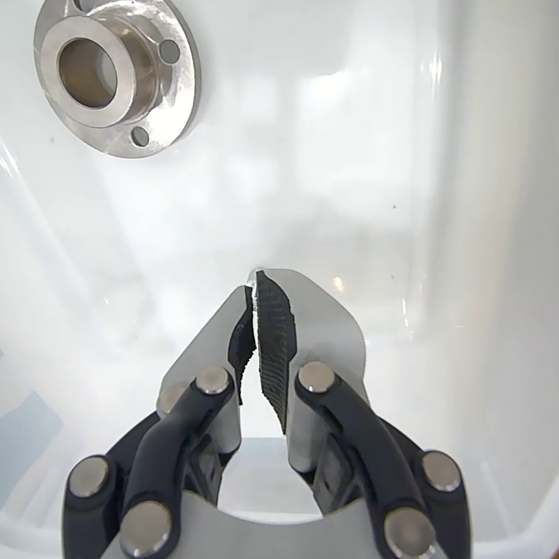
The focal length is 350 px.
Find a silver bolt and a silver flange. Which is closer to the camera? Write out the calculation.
Silver bolt: at (407, 528), depth ≈ 5.6 cm
Silver flange: at (117, 65), depth ≈ 9.9 cm
Comparison: 5.6 < 9.9
Answer: silver bolt
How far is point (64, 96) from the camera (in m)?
0.105
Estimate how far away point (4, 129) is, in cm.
13.7
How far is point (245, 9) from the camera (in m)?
0.107
